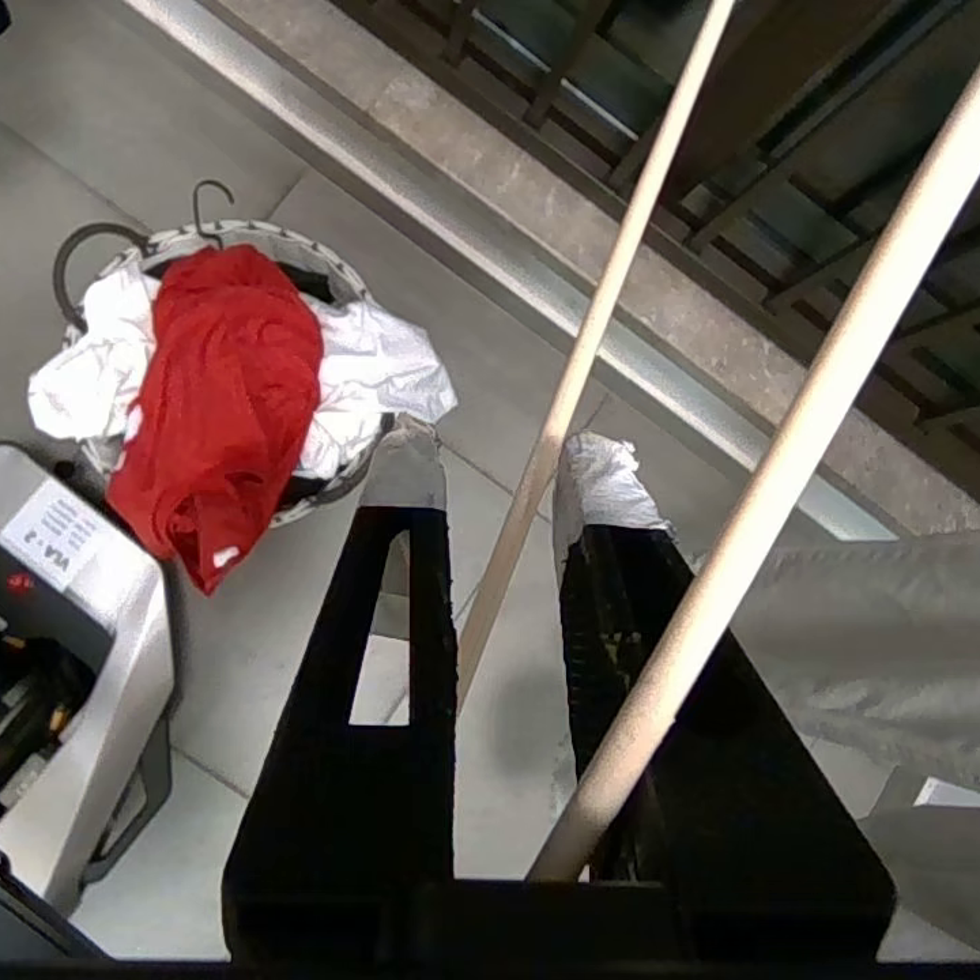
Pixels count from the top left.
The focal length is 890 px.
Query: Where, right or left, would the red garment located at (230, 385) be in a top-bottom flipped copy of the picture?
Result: Left
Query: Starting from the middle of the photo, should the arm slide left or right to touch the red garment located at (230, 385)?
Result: Left
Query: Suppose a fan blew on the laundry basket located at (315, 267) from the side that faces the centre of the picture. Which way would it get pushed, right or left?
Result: Left
